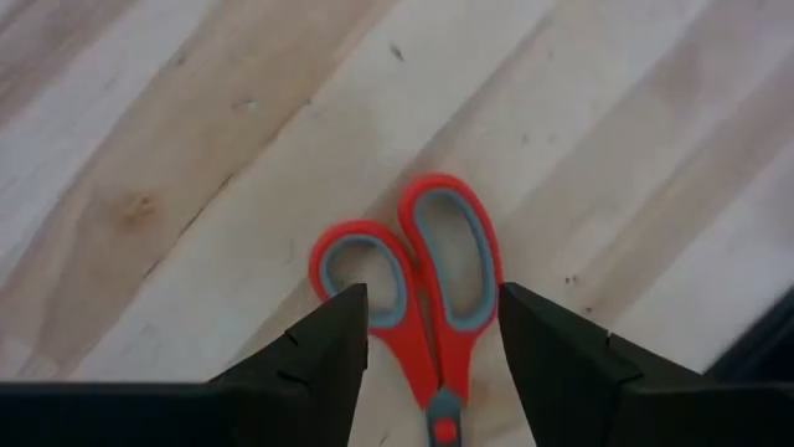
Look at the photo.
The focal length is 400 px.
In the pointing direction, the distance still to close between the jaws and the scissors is 49 mm.
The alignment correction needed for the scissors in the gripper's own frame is 7 mm to the right and 74 mm down.
